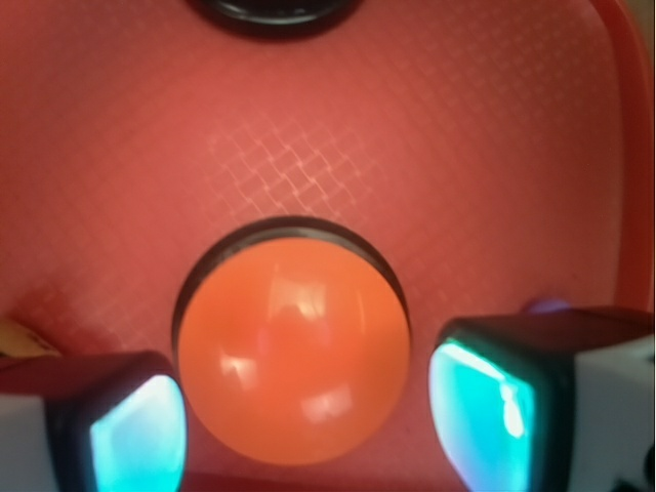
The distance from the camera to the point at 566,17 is 148 mm.
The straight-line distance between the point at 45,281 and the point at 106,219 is 35 mm.
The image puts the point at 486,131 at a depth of 144 mm.
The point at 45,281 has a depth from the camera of 127 mm.
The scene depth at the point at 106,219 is 130 mm.
